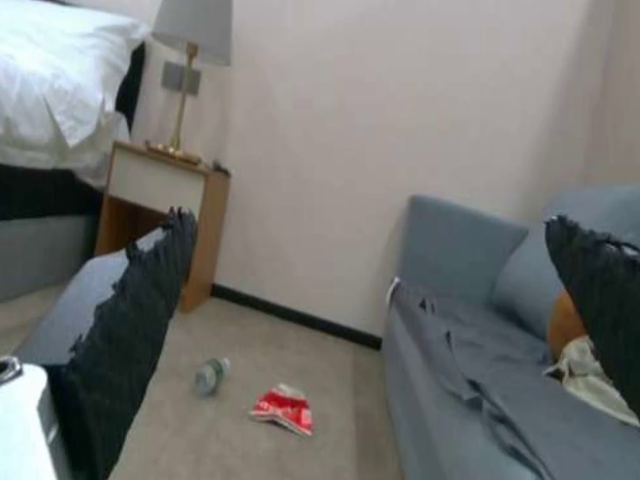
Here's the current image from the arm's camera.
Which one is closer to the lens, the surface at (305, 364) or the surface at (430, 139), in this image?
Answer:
Out of the surface at (305, 364) and the surface at (430, 139), closest to the camera is the surface at (305, 364).
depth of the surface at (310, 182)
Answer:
Looking through the camera, the surface at (310, 182) is about 2.00 m away.
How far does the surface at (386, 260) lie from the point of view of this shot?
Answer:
From the look of it, the surface at (386, 260) is 1.98 m from the camera.
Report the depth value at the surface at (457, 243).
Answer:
The depth at the surface at (457, 243) is 1.81 m.
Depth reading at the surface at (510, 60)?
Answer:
From the look of it, the surface at (510, 60) is 1.91 m from the camera.
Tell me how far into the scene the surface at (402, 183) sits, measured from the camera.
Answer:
Along the camera's viewing axis, the surface at (402, 183) is 1.97 m out.
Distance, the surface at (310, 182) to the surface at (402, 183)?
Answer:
Straight-line distance, the surface at (310, 182) to the surface at (402, 183): 0.43 m.
